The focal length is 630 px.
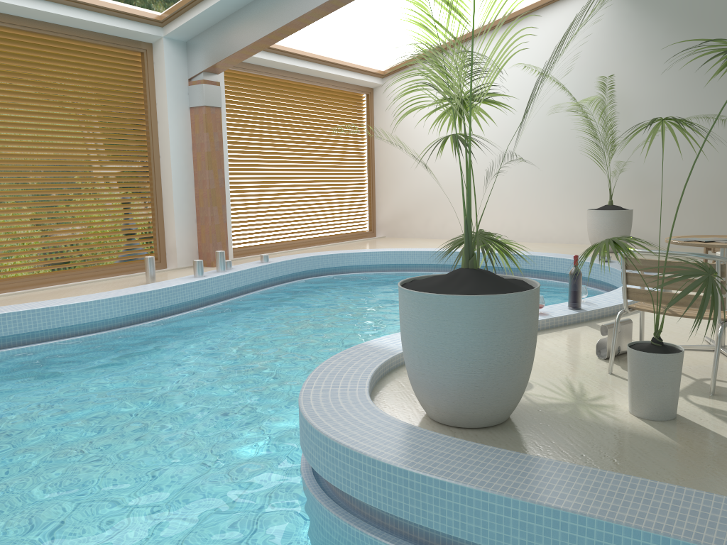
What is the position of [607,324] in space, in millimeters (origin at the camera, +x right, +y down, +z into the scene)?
(1515, 324, 3911)

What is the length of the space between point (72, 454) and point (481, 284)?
2.30m

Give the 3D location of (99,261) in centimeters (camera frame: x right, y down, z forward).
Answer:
(-343, -14, 816)

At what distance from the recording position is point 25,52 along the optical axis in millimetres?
7259

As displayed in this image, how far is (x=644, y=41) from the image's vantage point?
9.86 m

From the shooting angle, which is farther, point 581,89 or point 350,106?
point 350,106

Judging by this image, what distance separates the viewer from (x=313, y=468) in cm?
279

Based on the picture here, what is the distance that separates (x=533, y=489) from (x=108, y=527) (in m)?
1.72

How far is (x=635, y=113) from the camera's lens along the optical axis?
1006cm

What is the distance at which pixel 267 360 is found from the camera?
4.99 meters

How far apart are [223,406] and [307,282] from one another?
5.02m

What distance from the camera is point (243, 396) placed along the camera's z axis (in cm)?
416

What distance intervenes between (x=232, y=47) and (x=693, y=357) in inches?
257

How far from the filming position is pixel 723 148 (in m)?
9.44

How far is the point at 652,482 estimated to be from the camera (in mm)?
2175

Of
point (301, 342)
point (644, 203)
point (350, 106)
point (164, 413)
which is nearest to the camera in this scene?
point (164, 413)

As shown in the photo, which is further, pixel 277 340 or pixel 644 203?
pixel 644 203

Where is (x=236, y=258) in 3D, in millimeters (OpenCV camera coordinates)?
(-1919, -210, 9534)

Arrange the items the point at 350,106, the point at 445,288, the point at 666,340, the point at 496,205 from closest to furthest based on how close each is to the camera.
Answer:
1. the point at 445,288
2. the point at 666,340
3. the point at 496,205
4. the point at 350,106

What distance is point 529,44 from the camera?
10858 millimetres

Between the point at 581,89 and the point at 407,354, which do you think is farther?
the point at 581,89

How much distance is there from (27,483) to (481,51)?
1042 centimetres

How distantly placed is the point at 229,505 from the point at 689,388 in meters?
2.44
